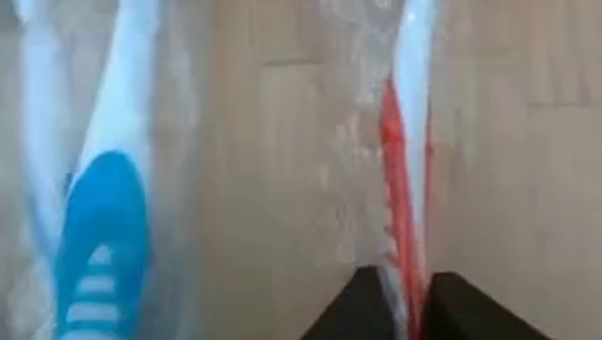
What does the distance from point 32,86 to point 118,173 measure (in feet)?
0.083

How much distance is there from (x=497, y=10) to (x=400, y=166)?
3.3cm

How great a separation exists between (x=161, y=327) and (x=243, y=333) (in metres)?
0.013

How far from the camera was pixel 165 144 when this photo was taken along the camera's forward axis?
11.2 centimetres

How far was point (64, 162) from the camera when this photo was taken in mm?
112

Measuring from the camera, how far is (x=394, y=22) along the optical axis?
0.369ft

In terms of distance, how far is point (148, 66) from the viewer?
11.1 centimetres

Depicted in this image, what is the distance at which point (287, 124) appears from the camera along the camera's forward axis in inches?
4.42

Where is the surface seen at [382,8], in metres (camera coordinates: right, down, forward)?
(0.014, -0.028, 0.113)

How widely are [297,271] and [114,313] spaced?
0.099ft

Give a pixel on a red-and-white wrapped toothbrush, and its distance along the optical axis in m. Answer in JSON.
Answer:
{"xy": [400, 164], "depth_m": 0.107}

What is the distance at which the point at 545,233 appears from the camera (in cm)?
10.7

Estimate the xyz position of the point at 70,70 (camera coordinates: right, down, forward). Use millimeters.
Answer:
(-40, -17, 114)

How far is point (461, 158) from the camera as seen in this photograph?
109mm

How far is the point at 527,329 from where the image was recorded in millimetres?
79
